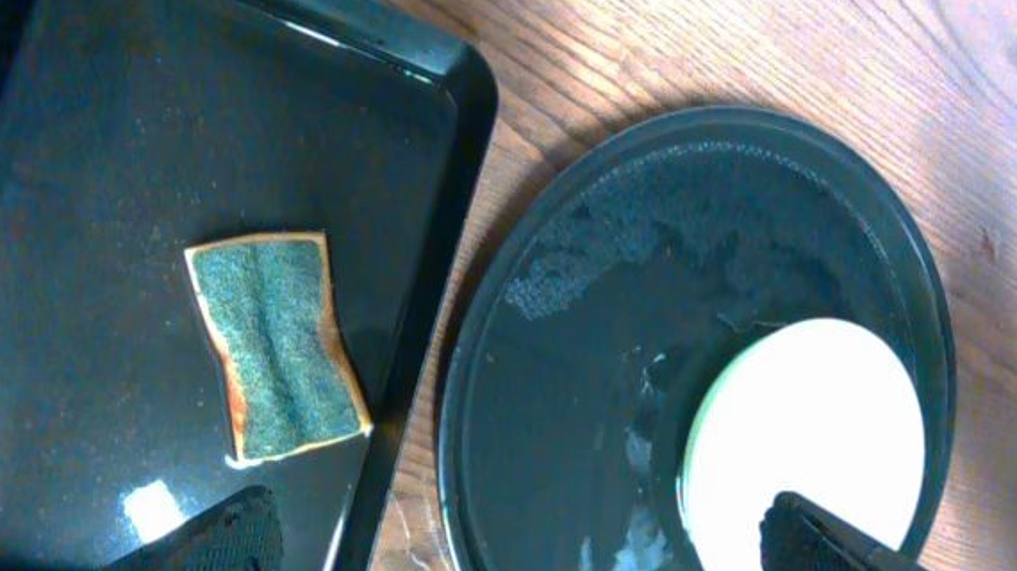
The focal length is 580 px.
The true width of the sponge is 0.047 metres.
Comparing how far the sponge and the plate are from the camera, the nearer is the sponge.
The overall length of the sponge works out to 0.094 metres.
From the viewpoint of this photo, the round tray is 0.327 metres away.
